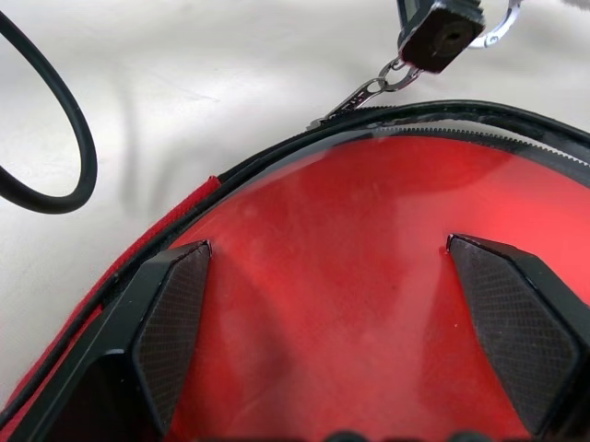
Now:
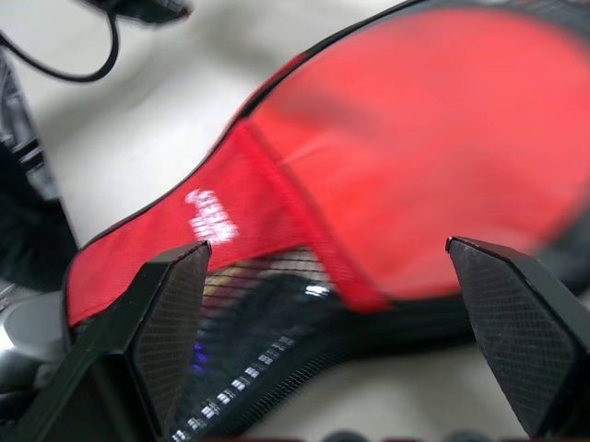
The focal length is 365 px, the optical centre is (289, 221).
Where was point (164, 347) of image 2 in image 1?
on the gripper
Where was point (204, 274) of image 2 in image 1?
on the gripper
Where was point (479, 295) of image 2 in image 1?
on the gripper
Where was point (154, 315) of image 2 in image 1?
on the gripper
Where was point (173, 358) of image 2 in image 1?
on the gripper
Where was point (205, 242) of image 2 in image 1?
on the gripper
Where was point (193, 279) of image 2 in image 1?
on the gripper
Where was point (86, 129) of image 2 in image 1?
out of view
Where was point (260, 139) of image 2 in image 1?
hidden
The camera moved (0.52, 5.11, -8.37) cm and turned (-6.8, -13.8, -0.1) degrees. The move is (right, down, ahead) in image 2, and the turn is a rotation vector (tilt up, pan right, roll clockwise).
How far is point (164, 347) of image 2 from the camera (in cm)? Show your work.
In image 1: it moves with the camera, so can't triangulate
Depth by eye ≈ 7.0 cm
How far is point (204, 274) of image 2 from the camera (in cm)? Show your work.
In image 1: it moves with the camera, so can't triangulate
Depth by eye ≈ 10.1 cm
